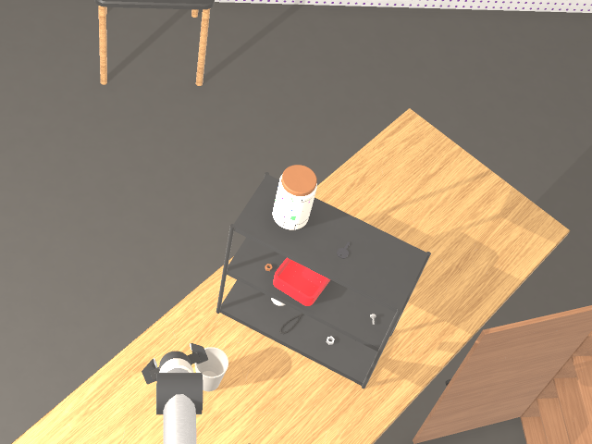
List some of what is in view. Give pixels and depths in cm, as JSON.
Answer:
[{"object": "jar", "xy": [294, 197], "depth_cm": 229.3}]

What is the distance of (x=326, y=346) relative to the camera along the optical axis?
270.9 cm

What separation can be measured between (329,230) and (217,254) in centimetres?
133.6

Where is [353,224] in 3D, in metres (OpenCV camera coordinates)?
(0.138, 0.006, 2.441)

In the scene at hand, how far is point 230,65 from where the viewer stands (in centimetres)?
421.3

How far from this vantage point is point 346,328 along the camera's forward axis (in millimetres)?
2514

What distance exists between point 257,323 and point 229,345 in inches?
3.76

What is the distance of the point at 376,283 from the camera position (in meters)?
2.36

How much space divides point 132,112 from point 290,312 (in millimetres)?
1557

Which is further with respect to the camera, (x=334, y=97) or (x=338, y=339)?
(x=334, y=97)

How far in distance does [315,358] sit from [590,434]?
3.356ft

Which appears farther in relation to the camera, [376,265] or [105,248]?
[105,248]

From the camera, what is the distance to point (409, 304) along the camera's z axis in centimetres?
283.7

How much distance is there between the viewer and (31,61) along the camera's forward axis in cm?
407.4

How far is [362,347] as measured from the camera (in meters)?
2.72

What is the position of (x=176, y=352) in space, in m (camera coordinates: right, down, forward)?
(-0.253, 0.277, 2.155)

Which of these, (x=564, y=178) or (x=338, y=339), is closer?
(x=338, y=339)

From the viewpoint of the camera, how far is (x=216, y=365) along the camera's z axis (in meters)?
2.61
